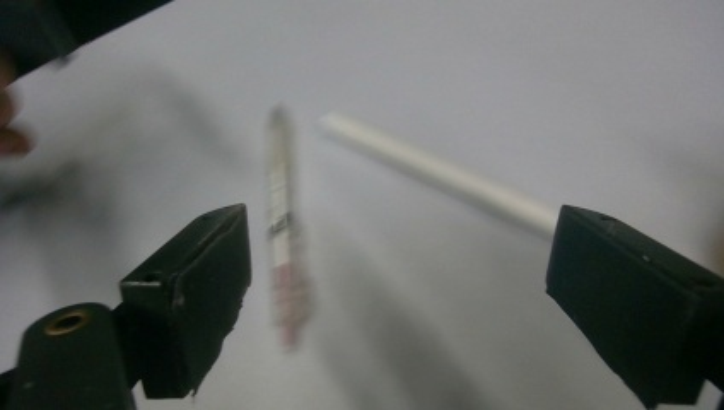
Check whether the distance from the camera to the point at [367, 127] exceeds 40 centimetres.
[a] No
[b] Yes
a
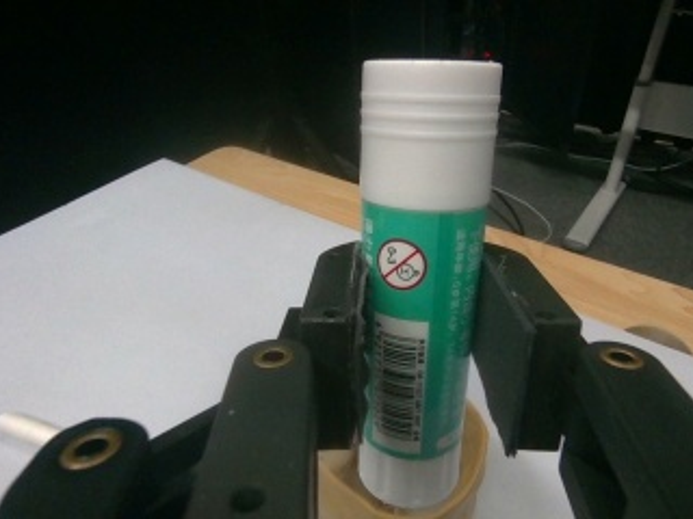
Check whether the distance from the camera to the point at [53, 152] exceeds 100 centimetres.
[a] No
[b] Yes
a
